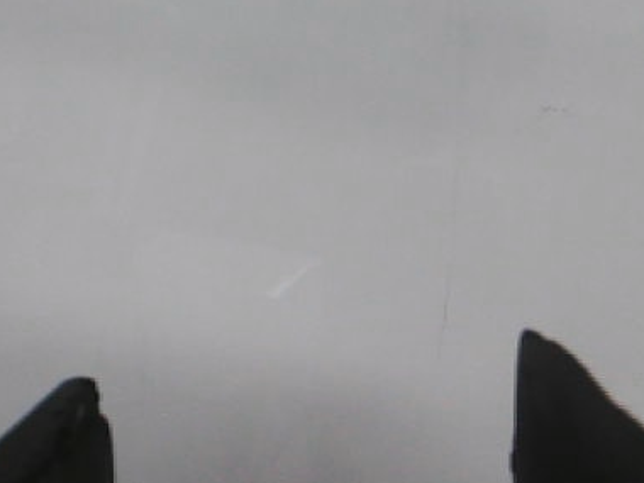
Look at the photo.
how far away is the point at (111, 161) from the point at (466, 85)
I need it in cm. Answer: 14.5 centimeters
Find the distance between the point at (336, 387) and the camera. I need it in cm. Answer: 37.0 centimeters
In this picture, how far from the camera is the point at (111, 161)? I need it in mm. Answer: 334 millimeters
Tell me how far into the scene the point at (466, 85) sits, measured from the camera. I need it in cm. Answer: 29.1 centimeters
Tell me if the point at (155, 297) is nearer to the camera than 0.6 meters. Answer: yes
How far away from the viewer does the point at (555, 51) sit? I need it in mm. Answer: 280 millimeters
